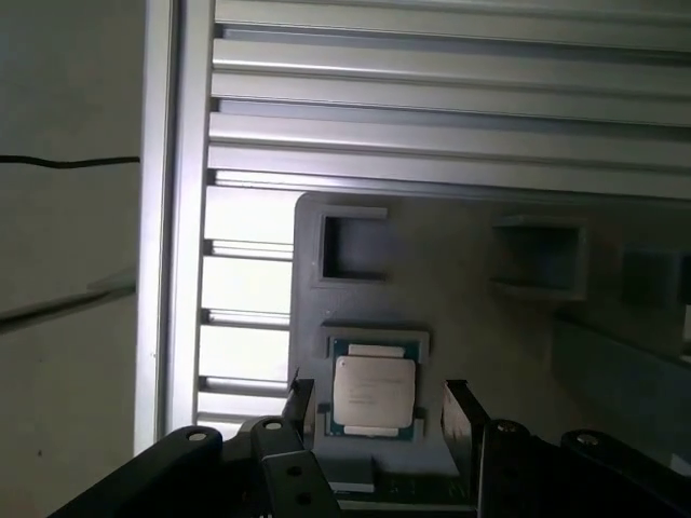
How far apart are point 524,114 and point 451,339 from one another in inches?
5.11

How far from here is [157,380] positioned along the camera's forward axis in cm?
24.5

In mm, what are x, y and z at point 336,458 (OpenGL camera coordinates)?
(-6, -109, -239)

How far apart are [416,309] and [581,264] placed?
84mm

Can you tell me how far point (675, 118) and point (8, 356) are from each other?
4.642ft

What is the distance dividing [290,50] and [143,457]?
213 mm

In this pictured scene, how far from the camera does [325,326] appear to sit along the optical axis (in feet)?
0.760

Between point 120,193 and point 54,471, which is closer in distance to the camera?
point 120,193

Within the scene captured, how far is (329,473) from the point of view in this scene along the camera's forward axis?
0.227 meters

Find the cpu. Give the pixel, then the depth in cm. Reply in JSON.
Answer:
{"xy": [373, 391], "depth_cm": 22.3}

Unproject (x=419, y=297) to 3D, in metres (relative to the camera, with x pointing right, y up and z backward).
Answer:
(0.040, -0.018, -0.234)

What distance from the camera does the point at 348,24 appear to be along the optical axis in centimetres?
23.1

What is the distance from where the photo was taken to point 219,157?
0.237 meters

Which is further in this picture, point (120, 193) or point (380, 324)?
point (120, 193)

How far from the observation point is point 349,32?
0.232m

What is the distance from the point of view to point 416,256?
233mm

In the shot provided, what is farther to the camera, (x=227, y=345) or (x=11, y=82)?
(x=11, y=82)

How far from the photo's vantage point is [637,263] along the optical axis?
0.717 ft
